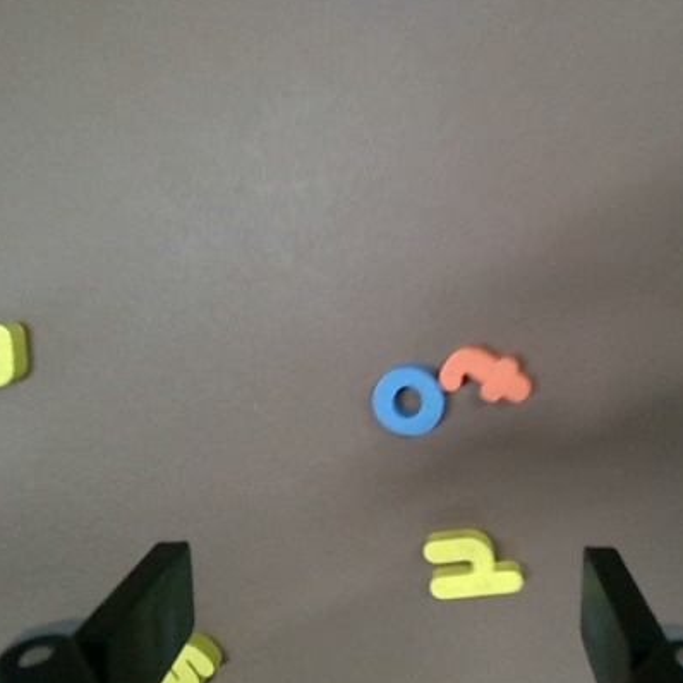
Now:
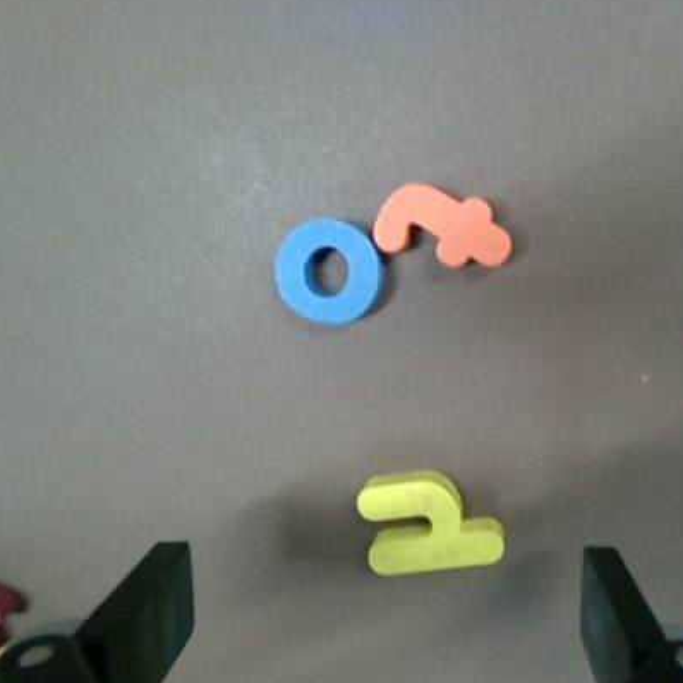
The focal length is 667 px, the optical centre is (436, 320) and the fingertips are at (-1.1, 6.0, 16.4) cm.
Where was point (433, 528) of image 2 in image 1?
[474, 568]
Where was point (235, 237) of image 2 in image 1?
[346, 378]
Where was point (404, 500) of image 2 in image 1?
[455, 549]
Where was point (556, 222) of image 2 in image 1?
[561, 373]
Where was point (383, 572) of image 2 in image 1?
[440, 597]
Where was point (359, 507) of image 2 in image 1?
[424, 553]
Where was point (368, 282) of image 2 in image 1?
[435, 409]
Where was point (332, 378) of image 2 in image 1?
[408, 469]
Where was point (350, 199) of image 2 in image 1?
[424, 356]
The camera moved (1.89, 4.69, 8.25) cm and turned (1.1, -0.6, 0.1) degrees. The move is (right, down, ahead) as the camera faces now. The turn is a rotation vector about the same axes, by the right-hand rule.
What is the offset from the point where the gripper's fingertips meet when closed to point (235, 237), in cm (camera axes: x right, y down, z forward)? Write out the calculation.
In image 1: (346, 378)
Lens distortion: small
Corrected for the turn = (346, 378) rotated by (-1.1, 0.6, -0.1) degrees = (353, 391)
Shift in y = 391 − 237 = 154 px
Pixels from centre = 391 − 320 = 71 px
Depth = (focal length × move down − pixels from centre × move ahead) / shift = (667 × 4.69 − 71 × 8.25) / 154 = (3128.23 − 585.75) / 154 = 2542.48 / 154 = 16.5 cm
Right of the camera = (x − centre x) × depth / focal length = (235 − 436) × 16.5 / 667 = -5.0 cm
Down from the camera = (y − centre y) × depth / focal length = (237 − 320) × 16.5 / 667 = -2.1 cm
Offset = (right, down, depth) − fingertips = (-5.0, -2.1, 16.5) − (-1.1, 6.0, 16.4) = (-3.9, -8.1, 0.1) cm
Between the fingers? no
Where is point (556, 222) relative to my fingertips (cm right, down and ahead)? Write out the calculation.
In image 1: (561, 373)
Lens distortion: small
Corrected for the turn = (561, 373) rotated by (-1.1, 0.6, -0.1) degrees = (569, 386)
Shift in y = 386 − 222 = 164 px
Pixels from centre = 386 − 320 = 66 px
Depth = (focal length × move down − pixels from centre × move ahead) / shift = (667 × 4.69 − 66 × 8.25) / 164 = (3128.23 − 544.5) / 164 = 2583.73 / 164 = 15.8 cm
Right of the camera = (x − centre x) × depth / focal length = (556 − 436) × 15.8 / 667 = 2.8 cm
Down from the camera = (y − centre y) × depth / focal length = (222 − 320) × 15.8 / 667 = -2.3 cm
Offset = (right, down, depth) − fingertips = (2.8, -2.3, 15.8) − (-1.1, 6.0, 16.4) = (3.9, -8.3, -0.6) cm
Between the fingers? no
